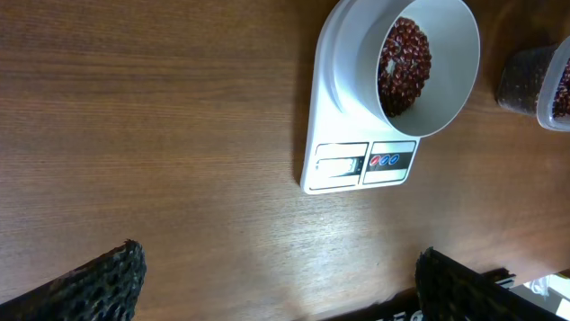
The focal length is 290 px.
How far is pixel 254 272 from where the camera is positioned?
0.347 metres

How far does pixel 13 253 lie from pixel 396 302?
50.0 cm

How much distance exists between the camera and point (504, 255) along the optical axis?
1.903 ft

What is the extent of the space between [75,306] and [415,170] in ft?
1.337

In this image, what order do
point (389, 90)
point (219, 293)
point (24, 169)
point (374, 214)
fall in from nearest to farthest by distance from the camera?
point (24, 169) → point (389, 90) → point (219, 293) → point (374, 214)

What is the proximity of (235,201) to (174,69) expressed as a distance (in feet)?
0.464

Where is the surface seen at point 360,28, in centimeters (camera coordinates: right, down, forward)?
(6.6, -11.7, 25.6)

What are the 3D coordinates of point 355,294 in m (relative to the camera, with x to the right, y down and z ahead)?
(0.105, 0.199, 0.433)

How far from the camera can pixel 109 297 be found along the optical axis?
8.2cm

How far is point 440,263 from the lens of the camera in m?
0.087

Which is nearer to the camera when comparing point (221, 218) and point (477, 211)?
point (221, 218)

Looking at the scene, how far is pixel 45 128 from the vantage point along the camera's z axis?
8.85 inches

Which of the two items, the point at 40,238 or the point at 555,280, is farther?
the point at 555,280

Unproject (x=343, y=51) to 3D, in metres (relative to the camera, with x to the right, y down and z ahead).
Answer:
(0.053, -0.098, 0.261)

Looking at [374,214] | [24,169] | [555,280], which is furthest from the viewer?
[555,280]

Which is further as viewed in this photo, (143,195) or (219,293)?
(219,293)

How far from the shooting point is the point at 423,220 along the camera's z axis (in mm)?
444

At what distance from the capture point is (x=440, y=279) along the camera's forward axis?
0.282 ft

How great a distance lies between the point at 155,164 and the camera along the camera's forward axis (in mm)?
265

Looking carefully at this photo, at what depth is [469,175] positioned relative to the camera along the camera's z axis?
1.500 ft

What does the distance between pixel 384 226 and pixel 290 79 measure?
9.89 inches

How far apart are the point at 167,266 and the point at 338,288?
0.239m

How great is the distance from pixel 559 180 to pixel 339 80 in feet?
1.960
